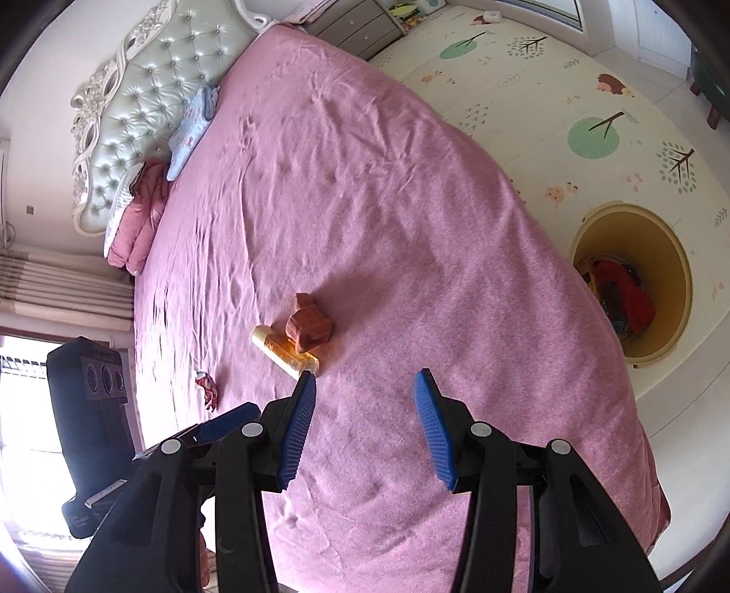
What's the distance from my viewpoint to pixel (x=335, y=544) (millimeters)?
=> 286 mm
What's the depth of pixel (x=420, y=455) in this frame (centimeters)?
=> 24.6 cm
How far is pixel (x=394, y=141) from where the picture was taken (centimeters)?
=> 32.5 cm
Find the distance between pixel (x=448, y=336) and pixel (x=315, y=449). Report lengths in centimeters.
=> 22.5 cm
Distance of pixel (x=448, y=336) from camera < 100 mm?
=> no
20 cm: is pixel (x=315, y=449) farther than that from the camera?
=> yes
